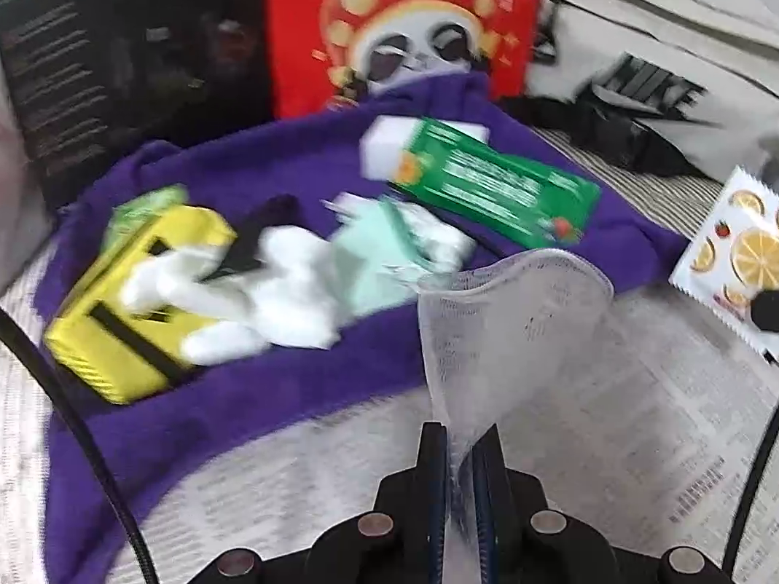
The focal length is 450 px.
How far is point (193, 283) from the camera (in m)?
0.170
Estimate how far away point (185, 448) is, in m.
0.158
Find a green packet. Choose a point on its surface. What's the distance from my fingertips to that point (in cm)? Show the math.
Where the fingertips would meet: pixel (455, 439), depth ≈ 13.1 cm
Green packet: pixel (500, 188), depth ≈ 26.7 cm
Ahead = object depth − fingertip depth = 26.7 − 13.1 = 13.6 cm
Right of the fingertips ≈ 2.7 cm
Down from the fingertips ≈ -11.7 cm
Straight-line distance = √(ahead² + right² + down²) = √(13.6² + 2.7² + (-11.7)²) = 18.1 cm
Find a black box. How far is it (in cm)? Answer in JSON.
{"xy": [127, 28], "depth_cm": 18.9}
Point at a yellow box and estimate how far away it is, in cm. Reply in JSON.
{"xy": [114, 358], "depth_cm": 15.6}
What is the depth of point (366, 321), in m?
0.182
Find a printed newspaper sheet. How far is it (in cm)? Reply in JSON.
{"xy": [718, 472], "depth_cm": 18.5}
